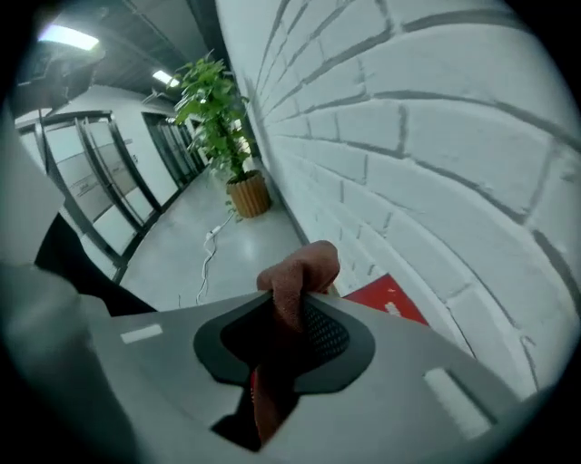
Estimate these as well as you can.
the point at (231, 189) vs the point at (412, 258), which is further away The point at (231, 189)
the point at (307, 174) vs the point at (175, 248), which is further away The point at (175, 248)
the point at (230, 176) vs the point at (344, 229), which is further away The point at (230, 176)
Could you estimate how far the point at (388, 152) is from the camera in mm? Around 119 mm
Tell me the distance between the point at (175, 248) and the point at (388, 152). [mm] Around 1820 mm
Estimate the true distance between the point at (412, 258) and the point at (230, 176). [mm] Around 1384 mm
